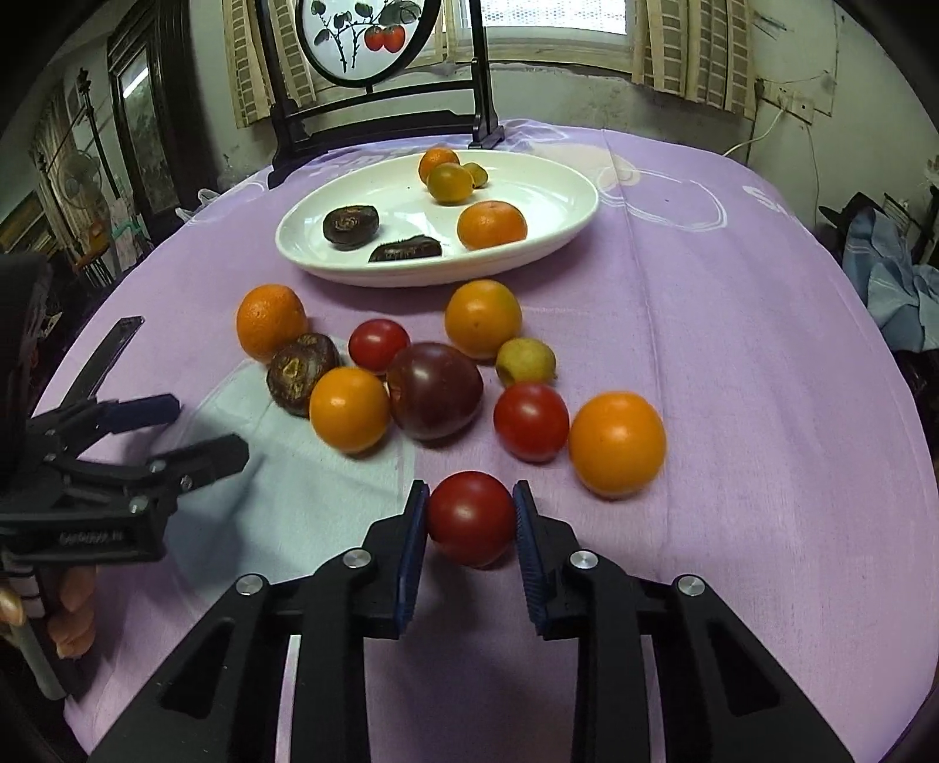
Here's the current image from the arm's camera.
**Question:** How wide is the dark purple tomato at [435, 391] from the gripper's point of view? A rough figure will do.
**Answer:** Measured across, the dark purple tomato at [435, 391] comes to 0.04m.

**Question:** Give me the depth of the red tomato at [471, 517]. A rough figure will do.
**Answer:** The red tomato at [471, 517] appears at a camera distance of 0.10m.

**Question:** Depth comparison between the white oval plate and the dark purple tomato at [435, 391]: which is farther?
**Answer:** Depth comparison of the white oval plate and the dark purple tomato at [435, 391]: the farther is the white oval plate.

